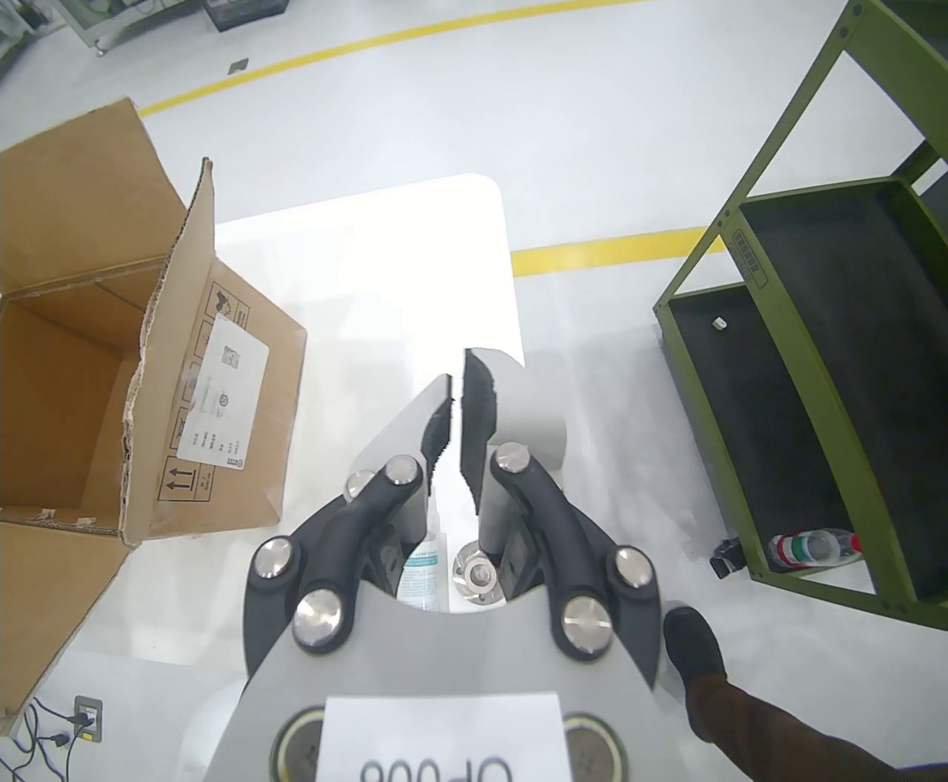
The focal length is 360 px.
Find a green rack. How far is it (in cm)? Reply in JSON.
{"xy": [818, 403], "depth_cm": 48.4}
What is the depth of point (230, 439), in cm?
32.3
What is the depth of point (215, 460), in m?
0.30
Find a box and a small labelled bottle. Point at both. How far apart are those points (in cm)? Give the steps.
Box: at (116, 289), depth ~ 34.9 cm
Small labelled bottle: at (818, 546), depth ~ 60.9 cm
Gap in the image plane ~ 110.8 cm
Depth gap = 60.9 - 34.9 = 26.0 cm
Total distance = sqrt(gap in the image plane**2 + depth gap**2) = sqrt(110.8**2 + 26.0**2) = 113.8 cm
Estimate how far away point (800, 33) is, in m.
1.33
